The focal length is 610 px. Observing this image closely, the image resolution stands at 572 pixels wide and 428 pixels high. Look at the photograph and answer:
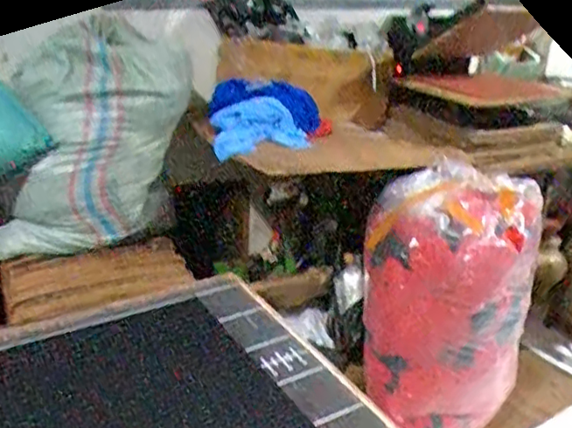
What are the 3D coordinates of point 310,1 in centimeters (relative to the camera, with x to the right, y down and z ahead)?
(7.6, -67.5, 194.1)

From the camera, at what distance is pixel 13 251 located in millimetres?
1689

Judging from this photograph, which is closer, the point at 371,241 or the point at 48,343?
the point at 48,343

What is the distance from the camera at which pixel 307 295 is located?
2138mm

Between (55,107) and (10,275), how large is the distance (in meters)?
0.51

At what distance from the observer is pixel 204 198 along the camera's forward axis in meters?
1.92

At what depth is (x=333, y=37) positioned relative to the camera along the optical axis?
210.0cm

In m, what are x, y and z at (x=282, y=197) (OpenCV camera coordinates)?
(-0.010, -0.050, 1.909)

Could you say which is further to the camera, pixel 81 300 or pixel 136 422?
pixel 81 300

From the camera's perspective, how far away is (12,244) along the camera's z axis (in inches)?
66.05

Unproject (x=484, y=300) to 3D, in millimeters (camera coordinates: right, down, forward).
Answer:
(537, 235, 1654)

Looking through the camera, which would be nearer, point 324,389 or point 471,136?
point 324,389

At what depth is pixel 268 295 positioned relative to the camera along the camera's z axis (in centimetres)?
210.3

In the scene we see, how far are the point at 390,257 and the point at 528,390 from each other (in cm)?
92.6

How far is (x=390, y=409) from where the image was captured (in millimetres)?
1813

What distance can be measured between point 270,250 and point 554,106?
3.942ft

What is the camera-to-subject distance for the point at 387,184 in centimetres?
177.0

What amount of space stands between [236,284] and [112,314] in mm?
233

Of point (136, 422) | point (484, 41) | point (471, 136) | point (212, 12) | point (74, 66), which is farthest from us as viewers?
point (484, 41)

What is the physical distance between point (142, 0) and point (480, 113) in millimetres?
1168

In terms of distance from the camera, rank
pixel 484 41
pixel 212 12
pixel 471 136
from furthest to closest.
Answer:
pixel 484 41
pixel 471 136
pixel 212 12

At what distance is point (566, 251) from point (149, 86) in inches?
75.13

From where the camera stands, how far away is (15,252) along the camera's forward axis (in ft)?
5.57
